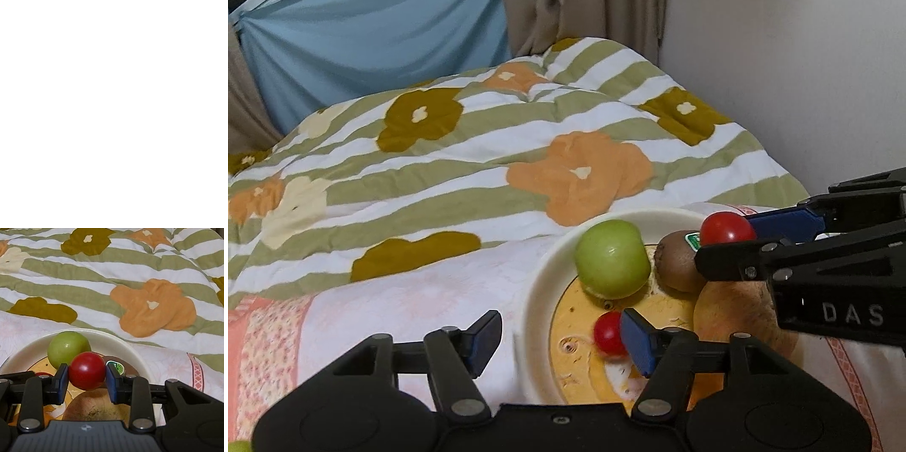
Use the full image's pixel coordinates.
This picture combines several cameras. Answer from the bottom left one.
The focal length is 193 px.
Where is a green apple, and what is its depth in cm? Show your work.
Position in the image: (68, 348)
Opposite edges: (48, 359), (84, 336)
Span in the image = √((84 − 48)² + (359 − 336)²) = 43 px
Actual span ≈ 5.3 cm
Depth = focal length × actual span / span in the image = 193 × 5.3 / 43 = 23.8 cm
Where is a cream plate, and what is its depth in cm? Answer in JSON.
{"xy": [124, 344], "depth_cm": 23.4}
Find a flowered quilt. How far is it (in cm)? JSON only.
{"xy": [108, 267], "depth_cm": 70.2}
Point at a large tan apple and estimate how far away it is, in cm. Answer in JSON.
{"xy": [95, 408], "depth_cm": 15.2}
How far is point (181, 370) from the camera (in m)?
0.236
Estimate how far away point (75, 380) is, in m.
0.138
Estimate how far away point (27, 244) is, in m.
0.937
